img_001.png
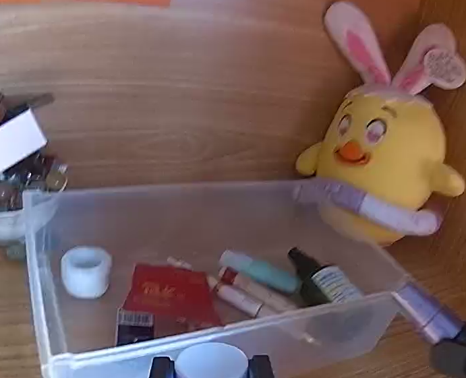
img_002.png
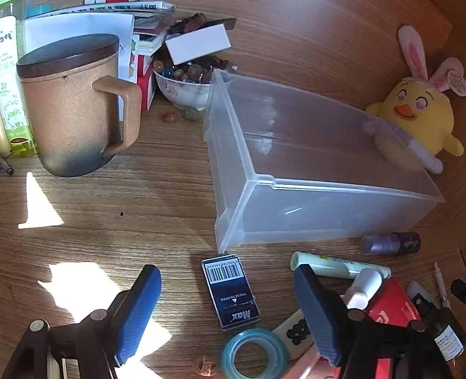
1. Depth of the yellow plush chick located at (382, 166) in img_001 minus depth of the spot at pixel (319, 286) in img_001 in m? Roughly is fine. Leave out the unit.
0.08
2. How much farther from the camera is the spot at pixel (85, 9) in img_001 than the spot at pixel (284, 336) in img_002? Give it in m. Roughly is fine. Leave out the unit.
0.23
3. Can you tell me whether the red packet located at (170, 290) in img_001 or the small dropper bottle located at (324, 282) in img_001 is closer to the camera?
red packet
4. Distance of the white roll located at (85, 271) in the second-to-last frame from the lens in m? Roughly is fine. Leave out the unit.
0.29
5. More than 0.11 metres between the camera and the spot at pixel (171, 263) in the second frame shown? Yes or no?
yes
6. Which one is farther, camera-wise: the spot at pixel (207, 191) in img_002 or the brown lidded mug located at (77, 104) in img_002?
spot at pixel (207, 191) in img_002
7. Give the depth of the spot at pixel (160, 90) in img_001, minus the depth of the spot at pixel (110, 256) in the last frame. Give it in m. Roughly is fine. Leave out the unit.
0.27
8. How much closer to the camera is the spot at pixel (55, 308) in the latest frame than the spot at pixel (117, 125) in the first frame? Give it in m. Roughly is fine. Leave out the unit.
0.31
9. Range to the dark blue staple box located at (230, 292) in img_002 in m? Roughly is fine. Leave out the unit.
0.14
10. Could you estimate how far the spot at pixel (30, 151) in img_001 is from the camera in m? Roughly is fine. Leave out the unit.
0.31
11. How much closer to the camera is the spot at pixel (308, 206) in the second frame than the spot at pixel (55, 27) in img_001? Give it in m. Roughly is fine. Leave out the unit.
0.20
